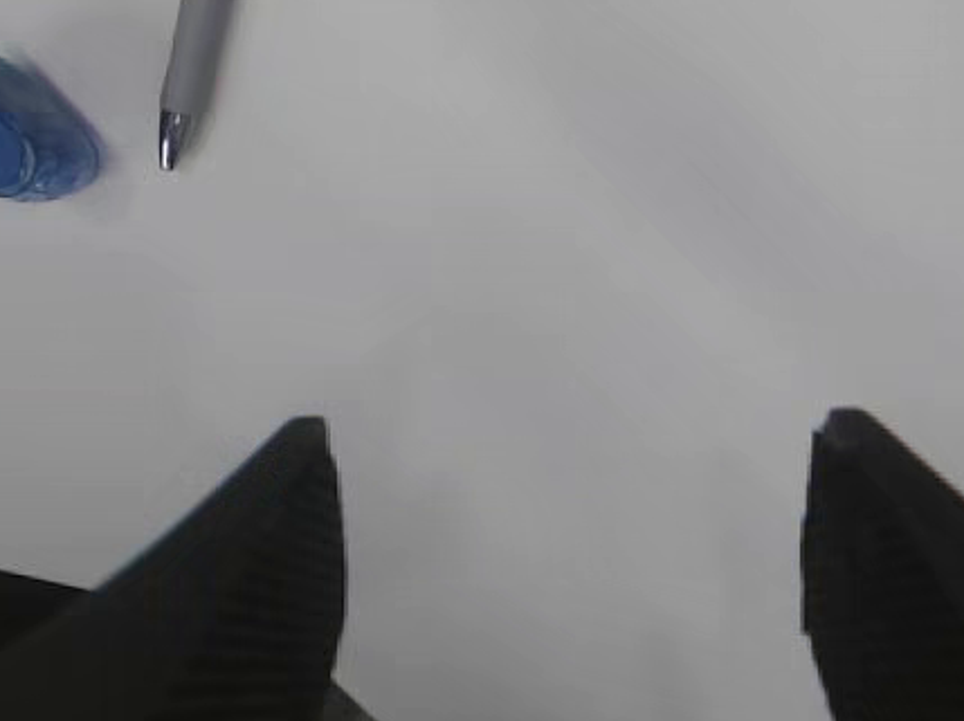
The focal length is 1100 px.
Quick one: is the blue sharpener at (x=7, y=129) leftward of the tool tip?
yes

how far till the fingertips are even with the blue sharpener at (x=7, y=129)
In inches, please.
The approach-axis offset between the TCP and the blue sharpener at (x=7, y=129) is 6.2 inches.

